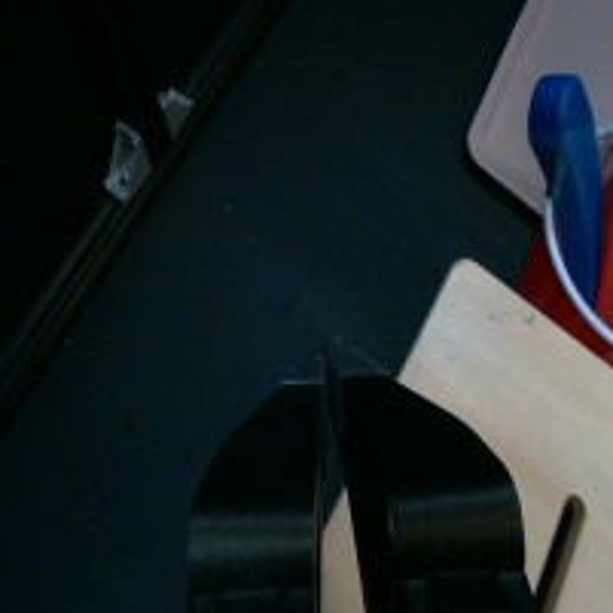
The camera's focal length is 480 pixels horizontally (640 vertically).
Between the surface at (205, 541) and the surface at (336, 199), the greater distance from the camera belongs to the surface at (336, 199).
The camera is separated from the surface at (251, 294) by 13 in.
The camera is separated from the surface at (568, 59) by 16 in.
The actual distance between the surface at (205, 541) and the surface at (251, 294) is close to 11 in.
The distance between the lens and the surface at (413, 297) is 13 in.
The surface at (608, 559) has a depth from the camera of 8 in.
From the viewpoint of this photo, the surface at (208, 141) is 15 in away.
